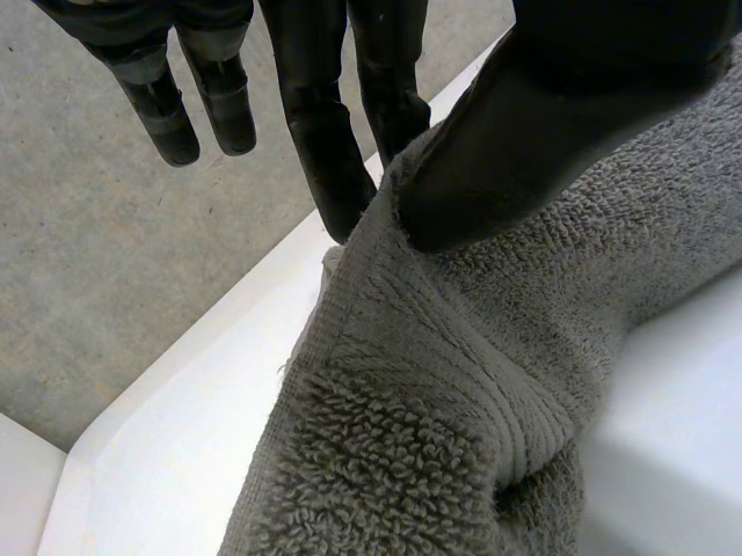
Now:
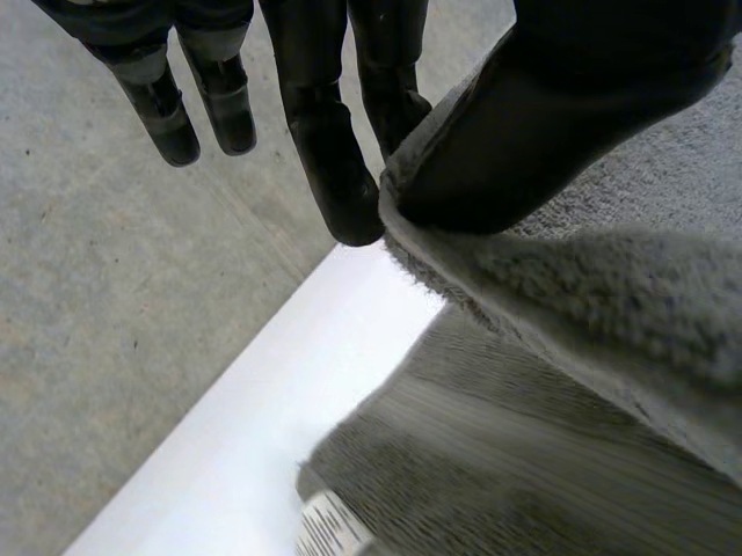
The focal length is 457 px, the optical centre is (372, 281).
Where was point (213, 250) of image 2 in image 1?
[277, 136]
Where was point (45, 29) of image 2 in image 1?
out of view
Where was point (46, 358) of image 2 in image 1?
[145, 213]
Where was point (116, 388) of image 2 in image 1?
[195, 244]
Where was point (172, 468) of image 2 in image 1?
[233, 307]
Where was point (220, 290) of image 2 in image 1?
[281, 172]
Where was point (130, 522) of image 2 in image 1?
[202, 339]
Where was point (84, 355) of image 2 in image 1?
[172, 214]
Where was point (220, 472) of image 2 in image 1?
[265, 308]
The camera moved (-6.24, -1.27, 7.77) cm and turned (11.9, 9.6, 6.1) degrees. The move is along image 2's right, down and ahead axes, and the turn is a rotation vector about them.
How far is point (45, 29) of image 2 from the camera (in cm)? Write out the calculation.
Match in image 1: out of view, so can't triangulate
Depth by eye ~ 48.9 cm
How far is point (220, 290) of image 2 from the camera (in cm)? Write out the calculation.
Match in image 1: (281, 172)
Lens distortion: small
Corrected for the turn = (281, 172) rotated by (-11.9, -9.6, -6.1) degrees = (195, 281)
Disparity in x = 195 - 220 = -25 px
Pixels from centre = 195 - 372 = -177 px
Depth = (focal length * move right - pixels from centre * move ahead) / disparity = (457 * (-6.24) - (-177) * 7.77) / (-25) = (-2851.68 - (-1375.29)) / (-25) = -1476.39 / (-25) = 59.1 cm
